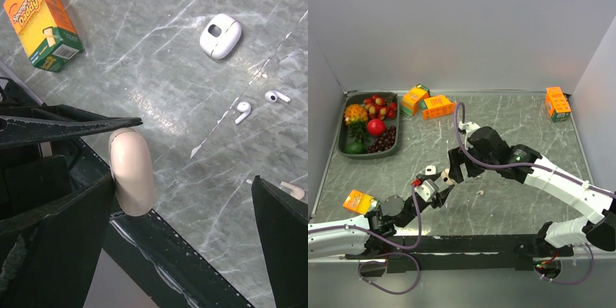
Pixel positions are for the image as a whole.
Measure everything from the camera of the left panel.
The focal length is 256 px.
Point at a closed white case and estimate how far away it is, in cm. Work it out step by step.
Location: (220, 36)
Endpoints: (207, 54), (233, 18)
Apparent size = √((233 - 207)² + (54 - 18)²) = 44 px
True size ≈ 5.4 cm
Distance from the camera = focal length × true size / apparent size = 256 × 5.4 / 44 = 31.4 cm
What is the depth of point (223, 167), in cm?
36.0
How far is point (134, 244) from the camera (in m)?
0.411
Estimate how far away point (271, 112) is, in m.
0.334
